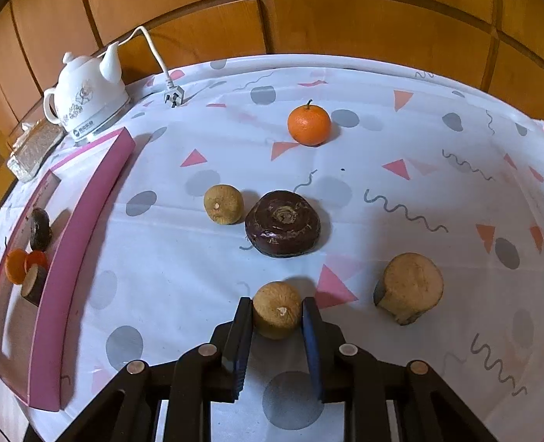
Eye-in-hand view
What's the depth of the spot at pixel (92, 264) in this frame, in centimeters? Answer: 15.2 cm
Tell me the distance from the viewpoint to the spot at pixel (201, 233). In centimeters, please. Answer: 15.9 cm
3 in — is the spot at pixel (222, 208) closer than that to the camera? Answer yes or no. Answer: No
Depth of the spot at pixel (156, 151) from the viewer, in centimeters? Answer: 23.4 cm
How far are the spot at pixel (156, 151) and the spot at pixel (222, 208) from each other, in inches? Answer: 5.8 in
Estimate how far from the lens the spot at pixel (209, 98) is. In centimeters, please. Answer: 28.1 cm
